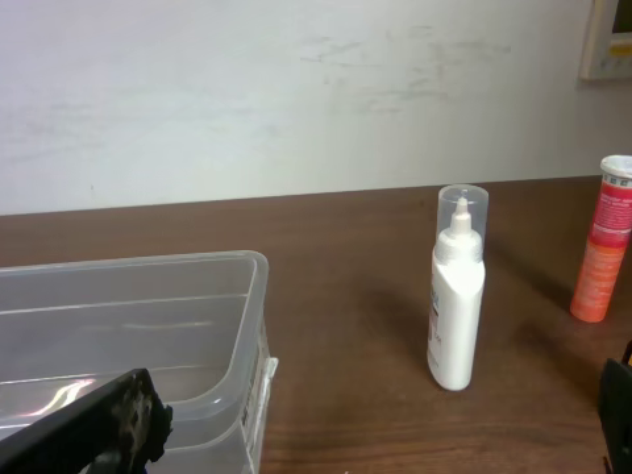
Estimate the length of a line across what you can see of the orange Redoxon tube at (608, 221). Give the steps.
Physical size ≈ 13.6 cm
Endpoints: (576, 316), (631, 157)
Apparent size = √((631 − 576)² + (316 − 157)²) = 168 px
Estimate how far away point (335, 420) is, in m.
0.285
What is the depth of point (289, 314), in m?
0.383
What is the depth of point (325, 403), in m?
0.297
